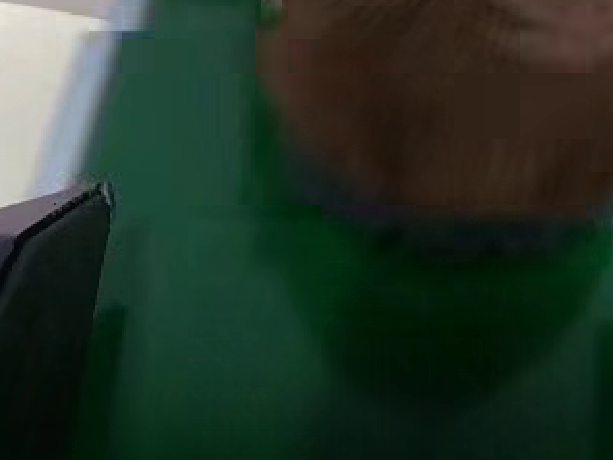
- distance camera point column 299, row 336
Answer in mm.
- 115 millimetres
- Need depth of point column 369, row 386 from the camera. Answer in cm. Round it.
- 11 centimetres
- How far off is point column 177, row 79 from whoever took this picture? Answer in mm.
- 141 millimetres
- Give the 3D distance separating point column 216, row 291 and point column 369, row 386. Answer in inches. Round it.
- 1 inch
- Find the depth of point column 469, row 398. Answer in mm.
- 110 millimetres
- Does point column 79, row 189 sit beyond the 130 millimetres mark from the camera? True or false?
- false
